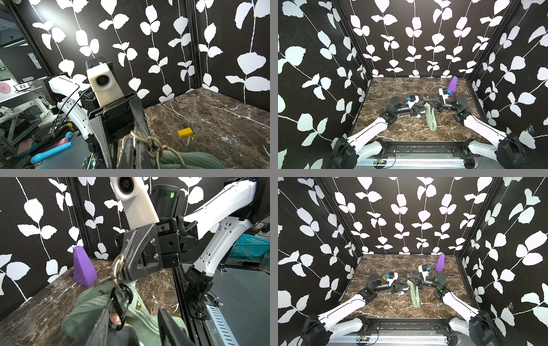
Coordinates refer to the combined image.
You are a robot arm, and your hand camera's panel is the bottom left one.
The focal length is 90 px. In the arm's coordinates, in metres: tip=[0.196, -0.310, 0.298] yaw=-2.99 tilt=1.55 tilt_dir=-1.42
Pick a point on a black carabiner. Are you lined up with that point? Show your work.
Black carabiner: pixel (117, 307)
Going straight down, the gripper lands at: (132, 312)
Gap right in the image ≈ -0.013 m
Gap up in the image ≈ -0.002 m
Image right, in the arm's axes = (cos(yaw), sin(yaw)) = (cos(-2.99), sin(-2.99)) = (-0.989, -0.151)
Image up, in the arm's axes = (-sin(yaw), cos(yaw)) = (0.151, -0.989)
Move = gap right · image right + gap up · image up = -0.013 · (-0.989, -0.151) + (-0.002) · (0.151, -0.989) = (0.013, 0.004) m
New position = tip + move = (0.196, -0.310) + (0.013, 0.004) = (0.209, -0.306) m
Length of the move = √(0.013² + 0.004²) = 0.014 m
Lined up (within 0.02 m)? 0.014 < 0.02, so yes
